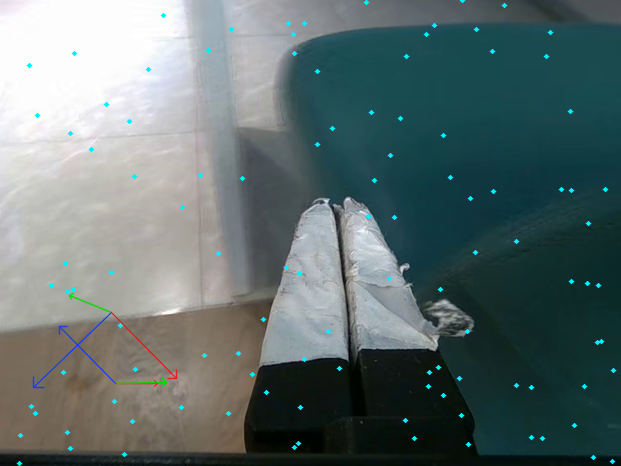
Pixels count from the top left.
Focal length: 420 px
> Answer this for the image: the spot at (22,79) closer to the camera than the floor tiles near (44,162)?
No
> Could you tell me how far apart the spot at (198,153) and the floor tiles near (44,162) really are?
41.7 cm
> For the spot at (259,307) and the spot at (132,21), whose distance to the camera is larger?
The spot at (132,21)
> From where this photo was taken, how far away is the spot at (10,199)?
102.7 cm
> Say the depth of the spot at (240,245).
78.1 cm
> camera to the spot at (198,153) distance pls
119.3 cm
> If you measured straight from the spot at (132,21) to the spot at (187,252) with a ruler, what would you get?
120.9 cm
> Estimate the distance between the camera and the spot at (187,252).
97.0 cm
